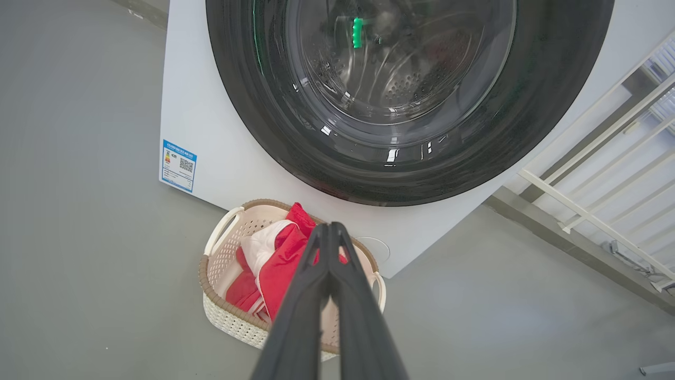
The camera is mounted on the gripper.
Query: Checking: how far is the point at column 270, row 135 from my camera right now? Measure in cm. A rough figure will do.
Result: 39 cm
Query: Depth of the white railing at column 596, row 222 from the viewer? Measure in cm. A rough figure will do.
Result: 142 cm
Query: Work out which of the point at column 345, row 51 and the point at column 522, row 304 is closer to the camera.
Result: The point at column 345, row 51
Query: What's the camera's distance to the point at column 167, row 329? Measure in cm. A rough figure will do.
Result: 37 cm
Query: I'd like to know the distance between the point at column 167, row 329 and the white railing at column 596, row 222. Measure in cm. A rough figure will do.
Result: 202 cm
Query: Find the real distance, not the image one, between the point at column 444, row 351 and the point at column 229, row 116. Measure in cm. A rough figure will do.
Result: 64 cm
Query: Depth of the point at column 444, row 351 from the viewer? Measure in cm. A rough figure will do.
Result: 56 cm
Query: Is the point at column 229, row 116 less than 76 cm away from where the picture was taken? Write 1 for yes and 0 for no.
Result: 1
